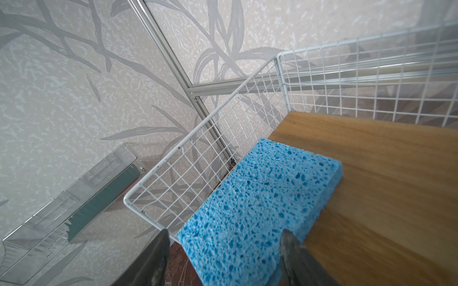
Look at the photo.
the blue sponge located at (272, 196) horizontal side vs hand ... Right
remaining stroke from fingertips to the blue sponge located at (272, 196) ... 0.031 m
